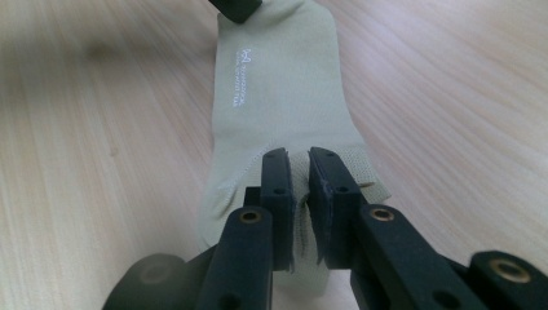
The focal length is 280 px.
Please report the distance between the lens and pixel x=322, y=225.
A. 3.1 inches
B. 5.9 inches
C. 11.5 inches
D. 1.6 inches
A
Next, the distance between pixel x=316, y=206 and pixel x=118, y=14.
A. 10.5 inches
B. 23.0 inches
A
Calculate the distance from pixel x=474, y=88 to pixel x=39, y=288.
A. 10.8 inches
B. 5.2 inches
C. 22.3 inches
A
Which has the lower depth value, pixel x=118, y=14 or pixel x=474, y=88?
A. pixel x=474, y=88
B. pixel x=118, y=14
A
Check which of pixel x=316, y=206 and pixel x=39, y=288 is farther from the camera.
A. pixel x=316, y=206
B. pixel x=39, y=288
B
